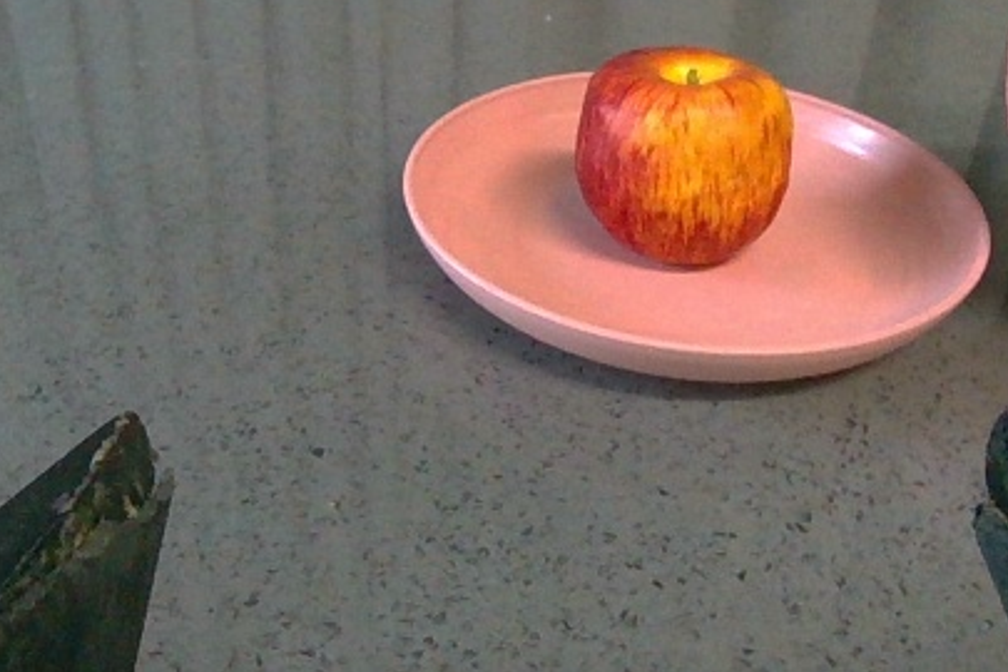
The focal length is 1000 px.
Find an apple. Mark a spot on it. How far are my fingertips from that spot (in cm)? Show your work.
Where the fingertips would meet: at (549, 427), depth ~ 10.2 cm
Apple: at (688, 128), depth ~ 30.1 cm
Ahead = object depth - fingertip depth = 30.1 - 10.2 = 19.9 cm
Right of the fingertips ~ 5.9 cm
Down from the fingertips ~ -4.9 cm
Total distance = sqrt(ahead**2 + right**2 + down**2) = sqrt(19.9**2 + 5.9**2 + (-4.9)**2) = 21.3 cm
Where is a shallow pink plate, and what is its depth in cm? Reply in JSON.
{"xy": [874, 247], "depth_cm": 34.0}
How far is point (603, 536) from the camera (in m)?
0.240
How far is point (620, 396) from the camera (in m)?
0.285
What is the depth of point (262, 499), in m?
0.251
